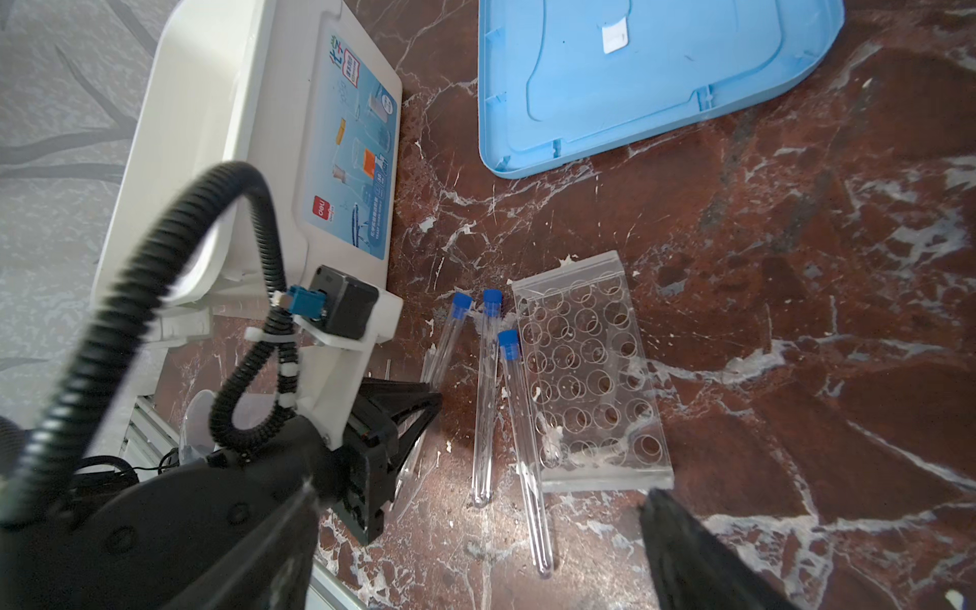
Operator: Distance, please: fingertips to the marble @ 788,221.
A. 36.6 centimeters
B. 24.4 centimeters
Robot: B. 24.4 centimeters
